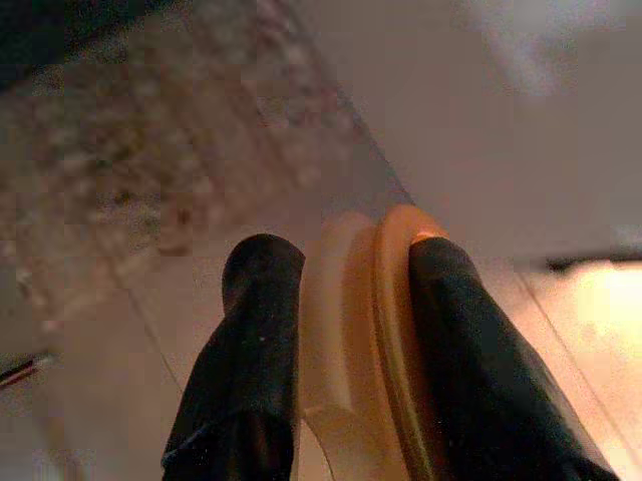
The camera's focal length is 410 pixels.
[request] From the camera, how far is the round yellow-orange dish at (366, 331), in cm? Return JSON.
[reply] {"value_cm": 7.0}
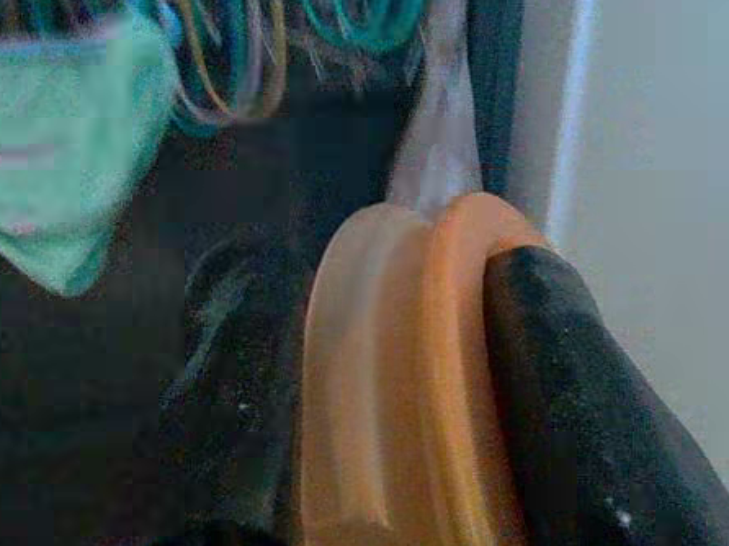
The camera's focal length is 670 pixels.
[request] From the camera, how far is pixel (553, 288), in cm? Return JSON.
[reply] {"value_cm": 8.0}
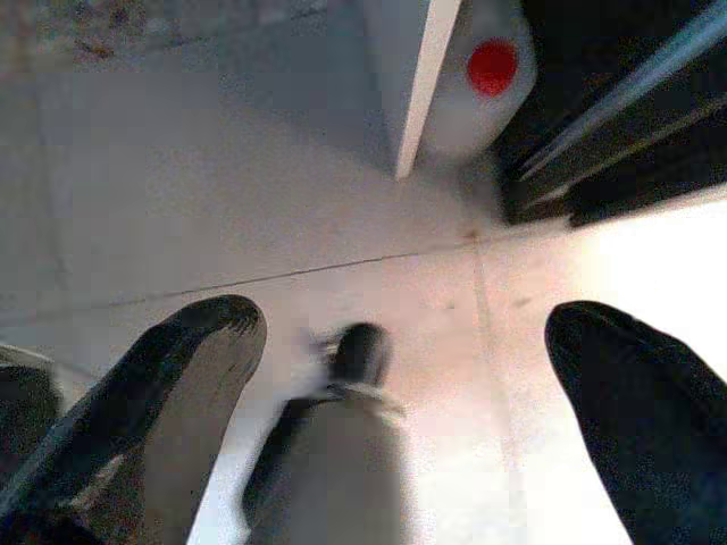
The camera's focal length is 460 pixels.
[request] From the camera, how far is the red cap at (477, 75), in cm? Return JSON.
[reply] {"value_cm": 44.0}
